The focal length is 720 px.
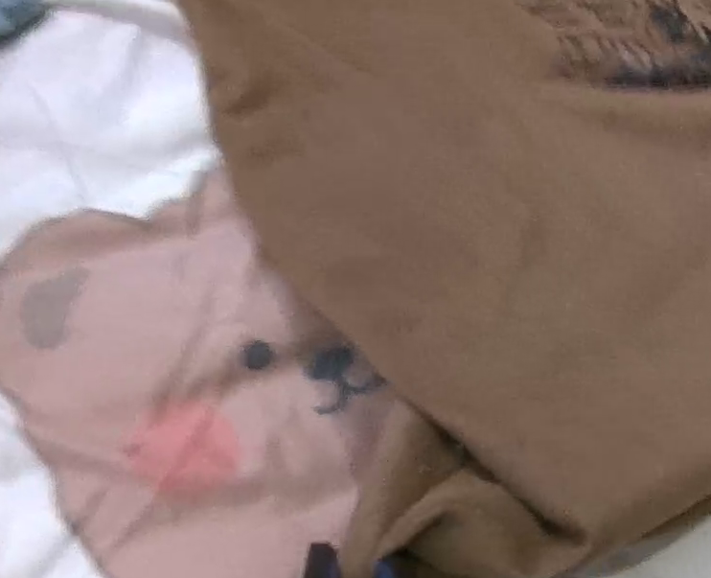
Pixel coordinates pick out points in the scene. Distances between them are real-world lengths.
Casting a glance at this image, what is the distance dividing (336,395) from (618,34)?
0.733 ft

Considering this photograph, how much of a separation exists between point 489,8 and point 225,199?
15.5 centimetres

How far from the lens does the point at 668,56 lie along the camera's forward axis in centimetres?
31.0

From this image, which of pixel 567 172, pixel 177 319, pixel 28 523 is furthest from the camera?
pixel 567 172

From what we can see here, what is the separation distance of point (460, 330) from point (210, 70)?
0.14m

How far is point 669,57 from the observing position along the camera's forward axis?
0.31 metres

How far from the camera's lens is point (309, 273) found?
0.786ft

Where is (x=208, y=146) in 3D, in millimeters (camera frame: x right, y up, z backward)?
(-55, 55, -261)

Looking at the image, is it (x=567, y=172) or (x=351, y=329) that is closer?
(x=351, y=329)

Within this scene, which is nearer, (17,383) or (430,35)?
(17,383)

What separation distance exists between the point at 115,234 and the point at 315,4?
135 millimetres

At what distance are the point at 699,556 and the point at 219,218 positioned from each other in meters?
0.22

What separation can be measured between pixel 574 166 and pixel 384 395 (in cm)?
12.5

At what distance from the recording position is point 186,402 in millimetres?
220

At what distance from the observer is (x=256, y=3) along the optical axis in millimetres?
289

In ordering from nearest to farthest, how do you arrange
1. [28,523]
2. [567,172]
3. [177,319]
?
1. [28,523]
2. [177,319]
3. [567,172]

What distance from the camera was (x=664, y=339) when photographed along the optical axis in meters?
0.25

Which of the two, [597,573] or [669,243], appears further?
[669,243]

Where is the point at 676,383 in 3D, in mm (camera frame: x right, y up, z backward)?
(117, -32, -238)

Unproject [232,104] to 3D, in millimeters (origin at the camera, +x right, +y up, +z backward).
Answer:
(-47, 72, -265)

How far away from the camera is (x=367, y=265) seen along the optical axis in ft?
0.80

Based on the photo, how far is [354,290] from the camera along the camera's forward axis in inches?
9.41

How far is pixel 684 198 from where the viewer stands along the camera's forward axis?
275mm
